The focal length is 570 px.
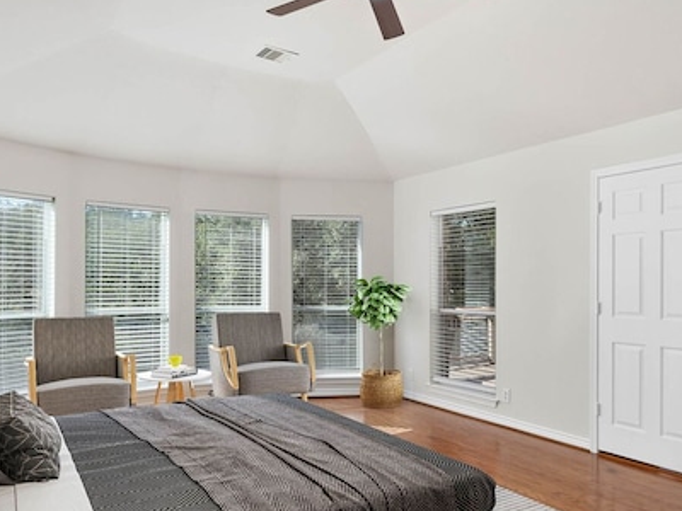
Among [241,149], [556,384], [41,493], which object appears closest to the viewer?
[41,493]

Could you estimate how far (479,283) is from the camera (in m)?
5.68

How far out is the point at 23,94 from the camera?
4552mm

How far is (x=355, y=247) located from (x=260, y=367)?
2020 mm

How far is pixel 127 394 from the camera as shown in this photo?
4550 millimetres

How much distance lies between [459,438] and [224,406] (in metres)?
2.29

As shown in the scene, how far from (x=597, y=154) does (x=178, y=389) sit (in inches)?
158

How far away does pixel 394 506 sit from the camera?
2.08 meters

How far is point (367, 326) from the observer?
6.61 m

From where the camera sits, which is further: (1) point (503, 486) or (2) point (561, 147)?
(2) point (561, 147)

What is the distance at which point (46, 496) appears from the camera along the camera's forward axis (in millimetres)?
2056

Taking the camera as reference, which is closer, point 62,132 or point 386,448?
point 386,448

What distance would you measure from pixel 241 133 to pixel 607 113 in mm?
3340

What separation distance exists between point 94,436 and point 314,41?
3.07 metres

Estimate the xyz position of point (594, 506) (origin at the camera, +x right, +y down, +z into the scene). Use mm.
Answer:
(1520, 1511, 3328)

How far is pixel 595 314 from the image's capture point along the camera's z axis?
4453 mm

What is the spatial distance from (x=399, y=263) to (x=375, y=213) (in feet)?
2.13

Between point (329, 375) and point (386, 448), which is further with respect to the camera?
point (329, 375)

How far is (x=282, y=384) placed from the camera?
5356 mm

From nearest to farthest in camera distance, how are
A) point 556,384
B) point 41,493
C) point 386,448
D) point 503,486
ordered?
point 41,493 < point 386,448 < point 503,486 < point 556,384

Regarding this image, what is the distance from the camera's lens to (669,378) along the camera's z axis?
3.97 meters

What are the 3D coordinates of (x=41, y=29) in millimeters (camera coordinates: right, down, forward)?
(-1823, -1371, 3543)

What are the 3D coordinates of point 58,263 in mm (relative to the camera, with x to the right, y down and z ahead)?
(-2620, 79, 5304)
